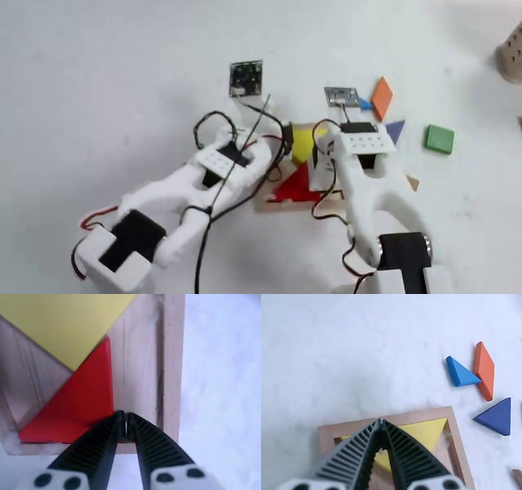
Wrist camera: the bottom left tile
Where along the depth axis is the tray near column 171, row 355, counting from the camera?
a: 107.7 centimeters b: 51.1 centimeters c: 11.5 centimeters d: 24.2 centimeters
Answer:
c
Give the depth of pixel column 27, row 398 relative to the camera.
a: 13.5 centimeters b: 51.2 centimeters c: 99.8 centimeters d: 26.3 centimeters
Answer:
a
Identify the one closer to the camera: pixel column 184, row 416 or pixel column 85, row 316.
a: pixel column 184, row 416 b: pixel column 85, row 316
Answer:
b
